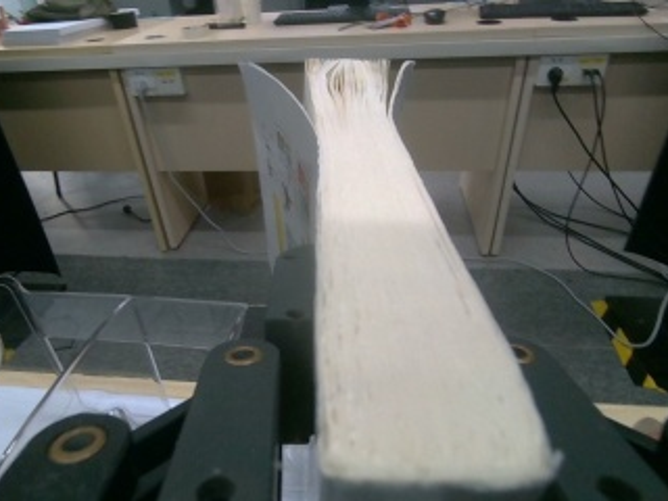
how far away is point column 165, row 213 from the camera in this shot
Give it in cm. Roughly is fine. approx. 165 cm
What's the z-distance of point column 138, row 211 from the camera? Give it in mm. approx. 1964 mm
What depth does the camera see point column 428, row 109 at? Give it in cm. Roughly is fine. approx. 136 cm
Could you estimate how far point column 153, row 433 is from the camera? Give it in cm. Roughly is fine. approx. 7 cm
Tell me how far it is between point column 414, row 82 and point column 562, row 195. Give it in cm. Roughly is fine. approx. 105 cm
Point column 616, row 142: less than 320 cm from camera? yes
